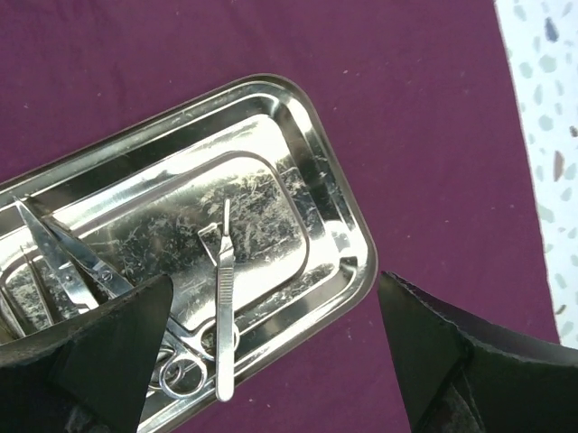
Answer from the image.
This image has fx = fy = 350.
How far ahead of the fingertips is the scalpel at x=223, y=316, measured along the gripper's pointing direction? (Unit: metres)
0.021 m or so.

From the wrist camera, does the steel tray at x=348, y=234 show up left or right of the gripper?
The steel tray at x=348, y=234? right.

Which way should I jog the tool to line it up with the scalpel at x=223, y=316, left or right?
Hmm, left.

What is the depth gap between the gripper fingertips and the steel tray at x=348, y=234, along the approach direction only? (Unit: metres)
Looks like 0.073 m.

